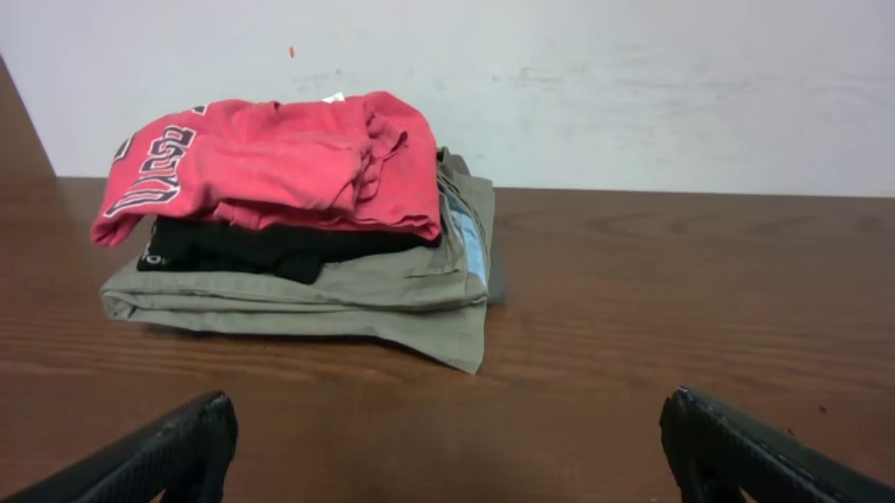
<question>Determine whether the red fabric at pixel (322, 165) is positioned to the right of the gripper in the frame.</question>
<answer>Nope</answer>
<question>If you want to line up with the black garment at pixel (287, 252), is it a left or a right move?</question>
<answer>left</answer>
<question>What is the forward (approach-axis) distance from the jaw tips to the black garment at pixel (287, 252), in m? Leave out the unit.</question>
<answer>0.229</answer>
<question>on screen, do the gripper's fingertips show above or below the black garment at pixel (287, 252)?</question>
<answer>Below</answer>
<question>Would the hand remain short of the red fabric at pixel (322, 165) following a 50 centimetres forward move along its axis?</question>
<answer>Nope</answer>
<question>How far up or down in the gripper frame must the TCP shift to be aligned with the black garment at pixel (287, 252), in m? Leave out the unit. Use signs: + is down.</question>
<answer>0.075</answer>
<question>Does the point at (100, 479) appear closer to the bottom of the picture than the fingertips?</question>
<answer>Yep</answer>
